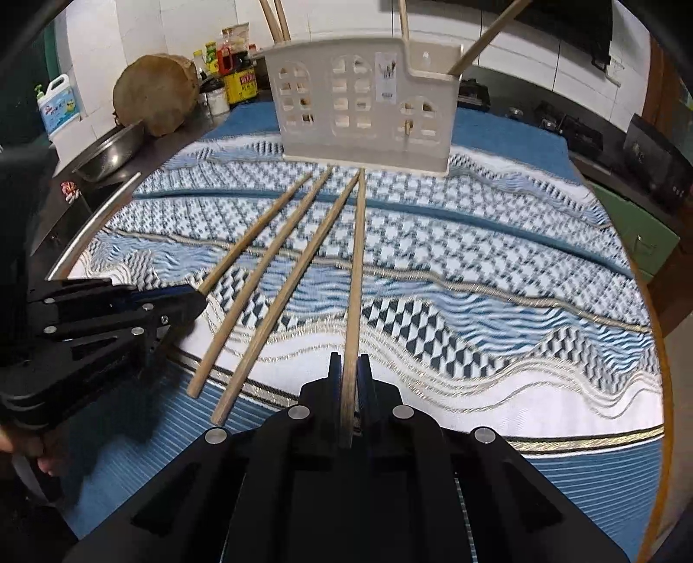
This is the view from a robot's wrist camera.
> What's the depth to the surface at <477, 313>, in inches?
Its depth is about 6.0 in.
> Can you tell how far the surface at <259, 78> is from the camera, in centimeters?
Estimated at 68.9 cm.
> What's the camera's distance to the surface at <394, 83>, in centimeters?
The depth is 17.3 cm.
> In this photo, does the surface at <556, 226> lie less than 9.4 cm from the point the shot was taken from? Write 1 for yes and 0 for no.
0
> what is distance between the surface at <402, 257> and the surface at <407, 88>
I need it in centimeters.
~15.2 cm
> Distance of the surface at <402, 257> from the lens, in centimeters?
Looks like 18.3 cm.
